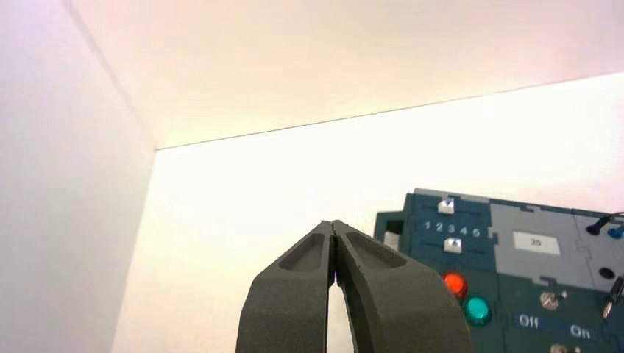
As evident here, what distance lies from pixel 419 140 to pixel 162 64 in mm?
495

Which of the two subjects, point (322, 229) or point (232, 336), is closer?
point (322, 229)

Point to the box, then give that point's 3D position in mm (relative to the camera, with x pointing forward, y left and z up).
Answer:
[515,273], at (369, -238, -112)

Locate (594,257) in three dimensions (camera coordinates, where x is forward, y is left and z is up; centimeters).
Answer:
(37.0, -33.3, -9.3)

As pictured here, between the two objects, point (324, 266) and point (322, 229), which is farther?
point (322, 229)

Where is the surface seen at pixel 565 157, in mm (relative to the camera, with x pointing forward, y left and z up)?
(567, -457, 37)

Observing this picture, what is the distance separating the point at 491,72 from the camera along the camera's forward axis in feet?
2.150

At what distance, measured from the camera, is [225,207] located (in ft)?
1.871

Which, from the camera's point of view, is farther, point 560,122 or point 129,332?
point 560,122

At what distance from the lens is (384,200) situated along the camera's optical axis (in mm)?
547

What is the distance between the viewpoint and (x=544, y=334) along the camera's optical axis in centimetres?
32.6

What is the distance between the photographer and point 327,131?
2.193ft

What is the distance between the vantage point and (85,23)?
18.97 inches

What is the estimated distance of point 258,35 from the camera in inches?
21.13

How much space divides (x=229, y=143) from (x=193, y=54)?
0.191 meters

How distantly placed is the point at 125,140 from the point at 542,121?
793 millimetres

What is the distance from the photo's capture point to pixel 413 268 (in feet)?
0.290

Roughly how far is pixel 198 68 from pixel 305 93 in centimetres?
20.5
